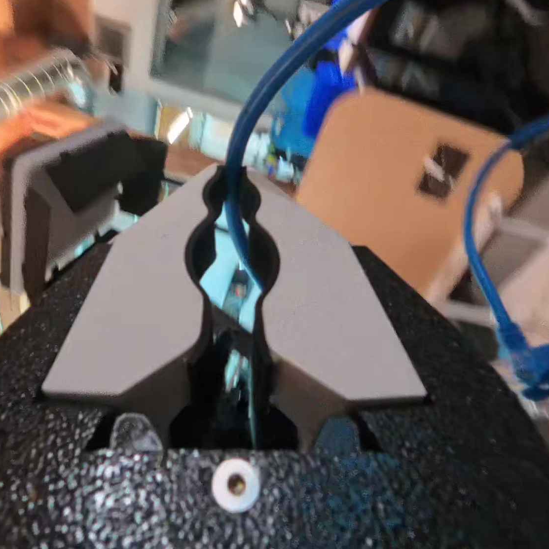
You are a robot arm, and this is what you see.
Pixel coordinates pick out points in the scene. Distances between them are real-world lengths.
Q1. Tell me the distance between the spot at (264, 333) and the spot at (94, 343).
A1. 3.1 centimetres

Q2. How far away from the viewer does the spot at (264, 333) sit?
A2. 7.7 centimetres

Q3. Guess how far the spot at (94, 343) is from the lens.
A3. 7.1 centimetres

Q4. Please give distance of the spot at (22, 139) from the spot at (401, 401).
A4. 357.0 centimetres

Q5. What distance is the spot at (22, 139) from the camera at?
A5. 279.1 centimetres

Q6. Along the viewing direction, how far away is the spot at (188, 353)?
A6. 7.2 centimetres

